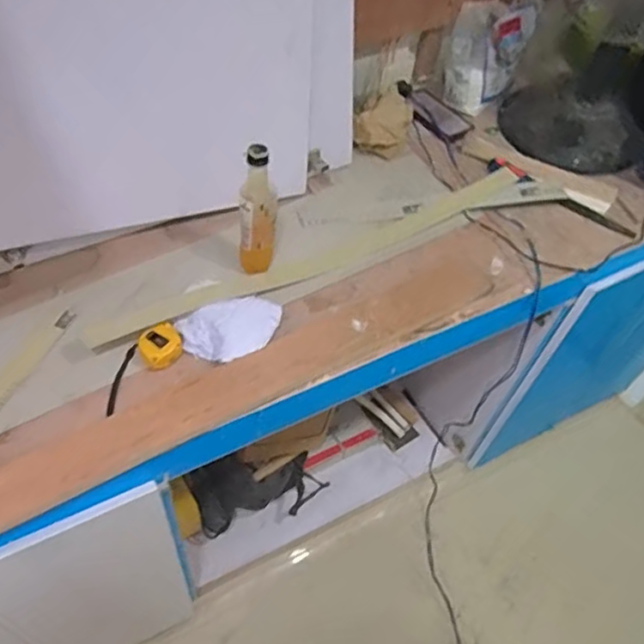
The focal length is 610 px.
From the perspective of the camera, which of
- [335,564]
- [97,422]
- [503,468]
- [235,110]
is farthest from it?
[503,468]

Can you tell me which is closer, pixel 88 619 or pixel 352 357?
pixel 352 357

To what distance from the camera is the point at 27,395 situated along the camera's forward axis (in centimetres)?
83.1

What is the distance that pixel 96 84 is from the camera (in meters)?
0.940

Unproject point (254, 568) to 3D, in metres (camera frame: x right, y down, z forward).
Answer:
(-0.170, 0.624, 1.442)

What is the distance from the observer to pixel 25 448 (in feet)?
2.559

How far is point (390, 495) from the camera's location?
1.605 metres

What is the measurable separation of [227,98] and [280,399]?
484 millimetres

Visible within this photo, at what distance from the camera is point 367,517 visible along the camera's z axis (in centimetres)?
157.9

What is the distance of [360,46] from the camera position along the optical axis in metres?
1.254

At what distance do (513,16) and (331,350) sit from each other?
2.696 ft

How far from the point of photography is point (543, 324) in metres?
1.253

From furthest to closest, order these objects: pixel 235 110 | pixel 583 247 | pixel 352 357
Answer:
pixel 583 247 → pixel 235 110 → pixel 352 357

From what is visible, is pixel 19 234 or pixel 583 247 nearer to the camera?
pixel 19 234

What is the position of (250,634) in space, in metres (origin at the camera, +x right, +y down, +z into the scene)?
(-0.176, 0.774, 1.389)

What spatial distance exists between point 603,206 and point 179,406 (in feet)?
2.836

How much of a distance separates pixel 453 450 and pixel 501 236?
0.749m

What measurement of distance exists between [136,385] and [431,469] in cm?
100.8

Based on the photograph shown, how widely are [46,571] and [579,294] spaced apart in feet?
3.567

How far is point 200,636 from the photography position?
135.3 cm

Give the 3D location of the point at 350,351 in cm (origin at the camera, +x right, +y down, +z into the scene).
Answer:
(4.1, 5.0, 92.2)

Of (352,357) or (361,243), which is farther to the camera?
(361,243)

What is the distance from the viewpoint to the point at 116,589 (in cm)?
106.0
